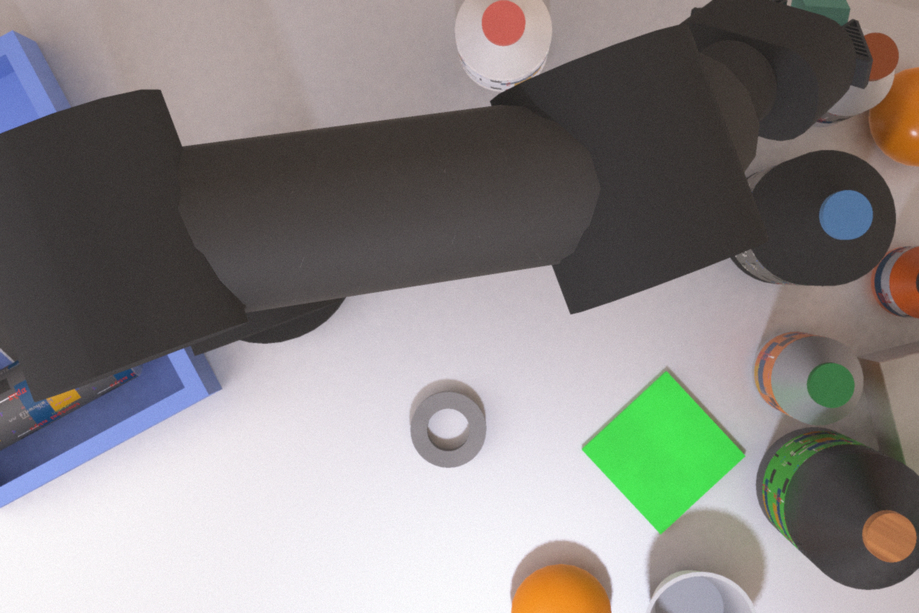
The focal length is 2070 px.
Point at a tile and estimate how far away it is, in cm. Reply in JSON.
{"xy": [663, 452], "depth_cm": 156.2}
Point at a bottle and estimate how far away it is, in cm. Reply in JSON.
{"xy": [820, 220], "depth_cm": 127.0}
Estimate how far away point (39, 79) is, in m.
1.504
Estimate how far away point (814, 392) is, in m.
1.382
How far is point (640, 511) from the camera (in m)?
1.563
